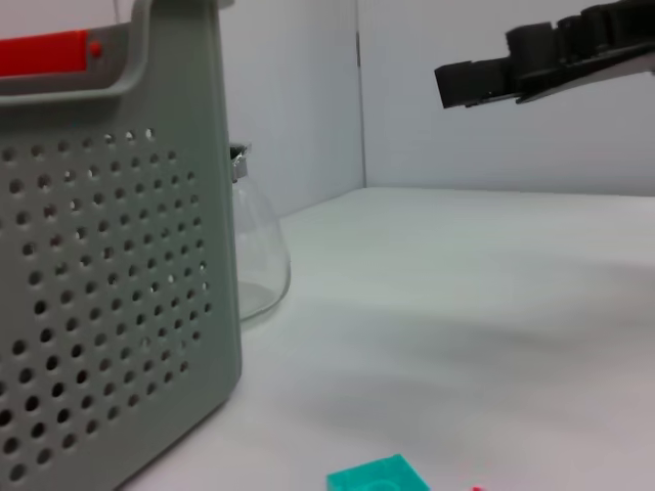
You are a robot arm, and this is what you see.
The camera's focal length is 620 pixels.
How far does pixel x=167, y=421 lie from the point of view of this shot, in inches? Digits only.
10.7
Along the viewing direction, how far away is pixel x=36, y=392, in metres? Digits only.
0.213
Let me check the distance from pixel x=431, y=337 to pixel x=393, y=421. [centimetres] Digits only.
9.6
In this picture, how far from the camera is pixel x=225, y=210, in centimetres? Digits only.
29.5
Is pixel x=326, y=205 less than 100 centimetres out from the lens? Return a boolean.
true
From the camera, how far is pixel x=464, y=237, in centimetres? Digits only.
58.9
